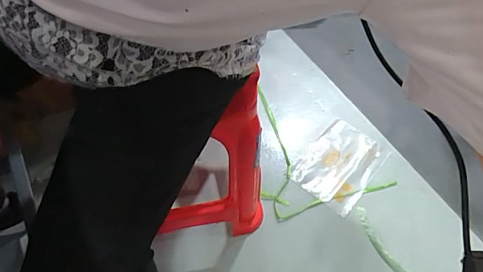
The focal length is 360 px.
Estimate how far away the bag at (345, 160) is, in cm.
109.3
